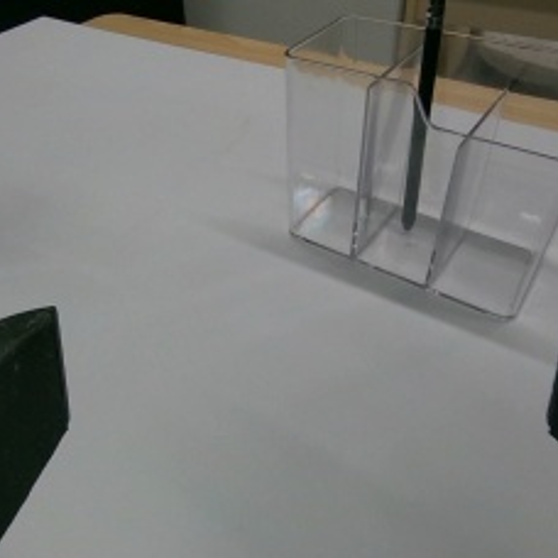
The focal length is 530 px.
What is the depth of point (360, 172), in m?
0.244
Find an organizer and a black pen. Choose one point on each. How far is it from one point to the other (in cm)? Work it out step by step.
Organizer: at (524, 99), depth ≈ 23.8 cm
Black pen: at (427, 55), depth ≈ 24.3 cm
Gap in the image plane ≈ 4.8 cm
Depth gap = 24.3 - 23.8 = 0.5 cm
Straight-line distance = √(gap in the image plane² + depth gap²) = √(4.8² + 0.5²) = 4.8 cm
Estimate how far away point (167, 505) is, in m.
0.194
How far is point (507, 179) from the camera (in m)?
0.205
